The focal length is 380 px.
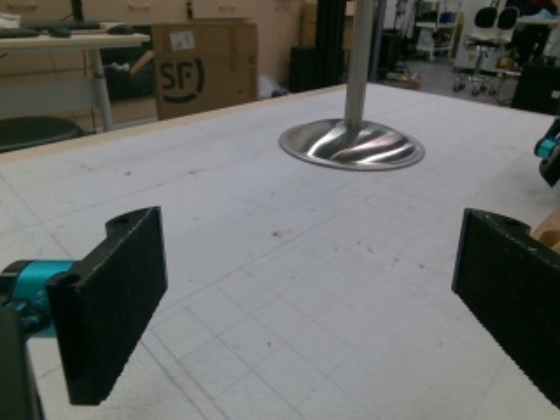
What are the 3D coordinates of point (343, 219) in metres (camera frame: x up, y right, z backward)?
(-0.007, 0.045, -0.266)

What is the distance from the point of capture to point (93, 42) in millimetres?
1360

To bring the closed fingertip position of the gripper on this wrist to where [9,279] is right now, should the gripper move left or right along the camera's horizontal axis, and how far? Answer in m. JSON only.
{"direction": "left", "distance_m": 0.061}

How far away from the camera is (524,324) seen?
0.078 meters

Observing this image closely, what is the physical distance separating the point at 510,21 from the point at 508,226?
4318 mm

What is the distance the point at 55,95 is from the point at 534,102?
3.071 metres

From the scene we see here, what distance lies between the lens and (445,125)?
1.559 ft

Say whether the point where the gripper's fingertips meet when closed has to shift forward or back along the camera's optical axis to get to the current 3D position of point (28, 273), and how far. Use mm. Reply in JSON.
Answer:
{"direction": "back", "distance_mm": 40}

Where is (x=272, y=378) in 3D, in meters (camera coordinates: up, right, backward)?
(-0.069, -0.003, -0.154)

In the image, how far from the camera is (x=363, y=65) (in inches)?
14.21

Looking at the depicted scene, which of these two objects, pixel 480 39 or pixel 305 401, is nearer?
pixel 305 401

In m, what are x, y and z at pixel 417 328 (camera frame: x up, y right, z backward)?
(-0.056, 0.065, -0.180)

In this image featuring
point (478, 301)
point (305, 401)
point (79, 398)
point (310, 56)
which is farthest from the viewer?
point (310, 56)

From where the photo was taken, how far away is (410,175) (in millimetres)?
336

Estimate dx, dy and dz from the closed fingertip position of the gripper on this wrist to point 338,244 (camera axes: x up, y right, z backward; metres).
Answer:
(-0.014, 0.029, -0.127)

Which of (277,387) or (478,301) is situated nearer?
(478,301)

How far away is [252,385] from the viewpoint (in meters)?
0.151

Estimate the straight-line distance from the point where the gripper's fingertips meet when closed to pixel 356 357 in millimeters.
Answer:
80

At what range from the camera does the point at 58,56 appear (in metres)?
1.973

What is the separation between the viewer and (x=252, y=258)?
0.224m

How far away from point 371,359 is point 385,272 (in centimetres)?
6.4

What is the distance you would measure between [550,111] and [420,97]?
277.3cm

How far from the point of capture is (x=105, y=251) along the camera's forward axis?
7.4cm

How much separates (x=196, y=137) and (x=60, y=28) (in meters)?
1.532

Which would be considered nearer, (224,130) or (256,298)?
(256,298)

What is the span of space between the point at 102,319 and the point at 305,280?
0.488ft

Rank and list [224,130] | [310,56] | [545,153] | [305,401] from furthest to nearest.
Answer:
[310,56] → [224,130] → [545,153] → [305,401]
